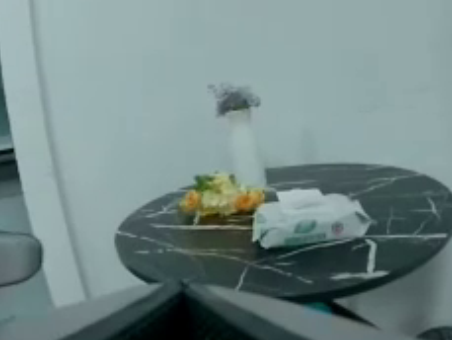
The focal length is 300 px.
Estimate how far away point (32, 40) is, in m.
0.85
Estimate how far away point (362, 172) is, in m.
0.81
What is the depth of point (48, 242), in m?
0.88
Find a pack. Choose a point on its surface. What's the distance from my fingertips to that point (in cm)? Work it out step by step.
Where the fingertips would meet: at (176, 283), depth ≈ 10.7 cm
Pack: at (308, 220), depth ≈ 46.0 cm
Forward = object depth - fingertip depth = 46.0 - 10.7 = 35.3 cm
Right of the fingertips ≈ 19.3 cm
Down from the fingertips ≈ 7.2 cm
Distance = √(forward² + right² + down²) = √(35.3² + 19.3² + 7.2²) = 40.9 cm
